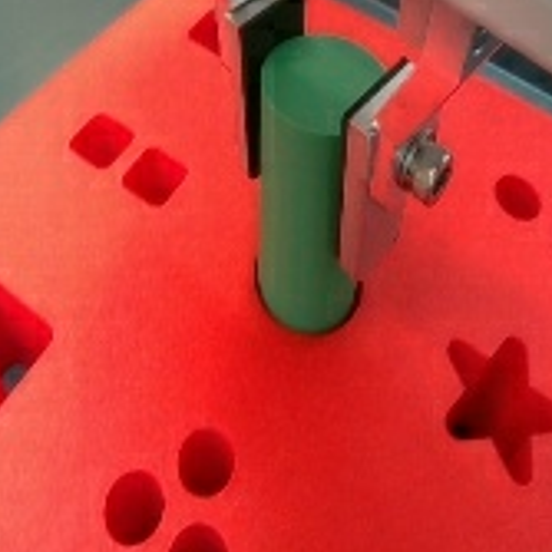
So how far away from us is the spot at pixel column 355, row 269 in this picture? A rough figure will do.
14 centimetres.
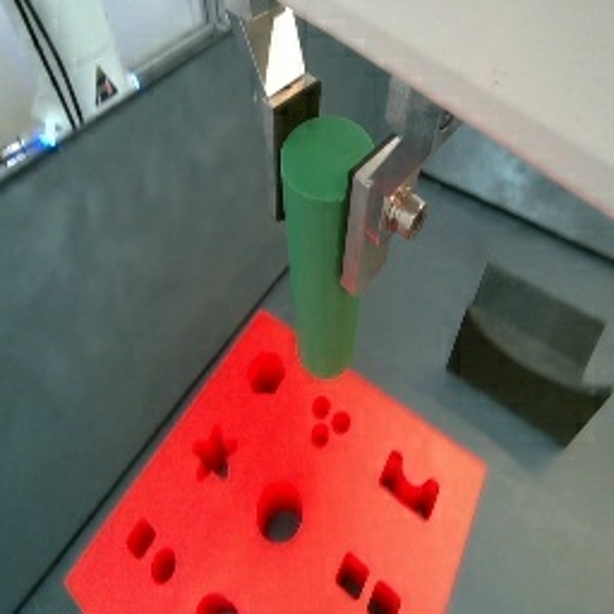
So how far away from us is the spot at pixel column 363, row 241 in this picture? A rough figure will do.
12 centimetres.
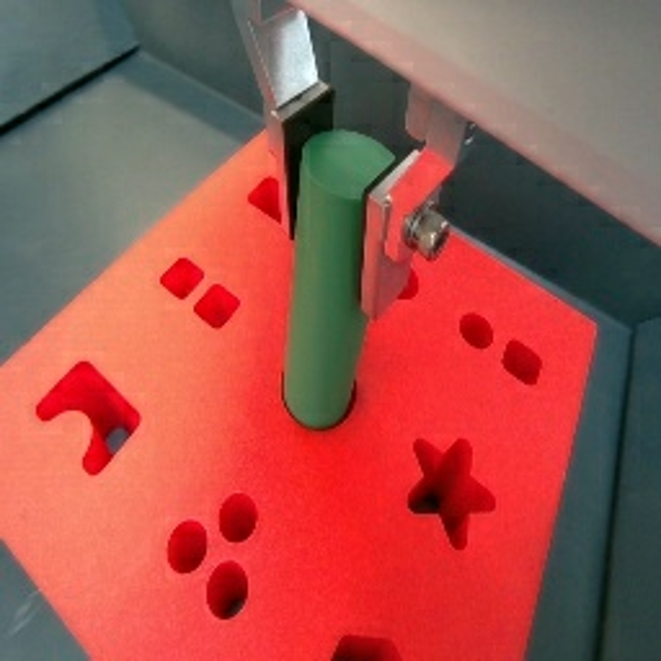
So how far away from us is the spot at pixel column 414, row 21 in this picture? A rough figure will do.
7 centimetres.
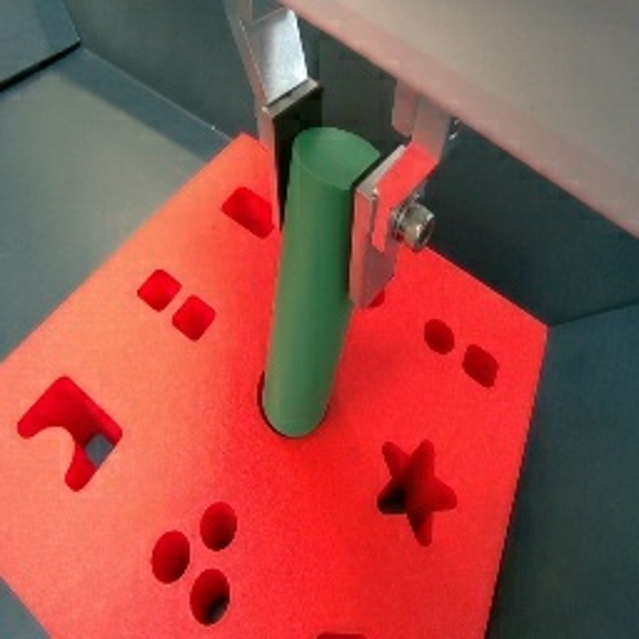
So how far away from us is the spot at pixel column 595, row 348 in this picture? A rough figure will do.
25 centimetres.
